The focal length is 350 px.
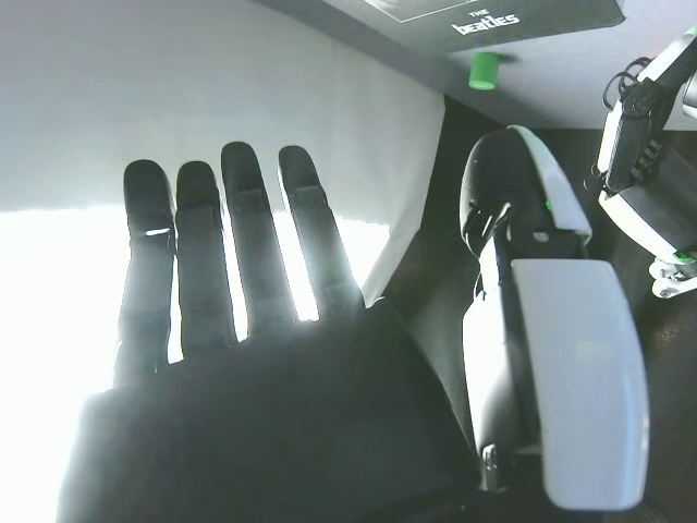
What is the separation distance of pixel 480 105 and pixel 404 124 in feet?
0.478

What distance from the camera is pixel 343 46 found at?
1.240ft

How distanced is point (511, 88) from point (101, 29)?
0.452m

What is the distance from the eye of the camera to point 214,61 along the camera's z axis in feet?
1.028

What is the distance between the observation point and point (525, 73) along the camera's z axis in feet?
1.283

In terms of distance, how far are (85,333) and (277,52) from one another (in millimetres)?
351

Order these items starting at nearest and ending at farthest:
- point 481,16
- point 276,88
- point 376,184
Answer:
point 481,16, point 276,88, point 376,184

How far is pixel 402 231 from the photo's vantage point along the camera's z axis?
583mm

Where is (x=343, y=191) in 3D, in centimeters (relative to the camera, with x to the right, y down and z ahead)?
(-0.9, -11.9, 46.6)

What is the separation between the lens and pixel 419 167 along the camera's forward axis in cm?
53.3

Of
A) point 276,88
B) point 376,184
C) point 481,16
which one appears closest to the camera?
point 481,16

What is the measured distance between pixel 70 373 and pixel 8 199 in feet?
0.636

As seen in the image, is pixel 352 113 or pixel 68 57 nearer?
pixel 68 57

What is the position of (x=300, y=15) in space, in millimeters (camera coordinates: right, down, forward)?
(-49, -259, 329)

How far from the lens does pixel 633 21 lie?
0.845 feet

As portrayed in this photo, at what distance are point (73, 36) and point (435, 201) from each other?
50.6 cm

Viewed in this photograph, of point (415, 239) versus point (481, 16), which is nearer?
point (481, 16)

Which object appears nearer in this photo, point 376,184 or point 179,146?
point 179,146

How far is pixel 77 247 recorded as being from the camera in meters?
0.313

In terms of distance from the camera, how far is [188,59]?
301mm

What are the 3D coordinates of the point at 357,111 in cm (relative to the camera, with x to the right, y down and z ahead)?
(0.9, -20.7, 42.4)

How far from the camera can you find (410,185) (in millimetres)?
539

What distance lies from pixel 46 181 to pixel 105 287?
0.367 feet
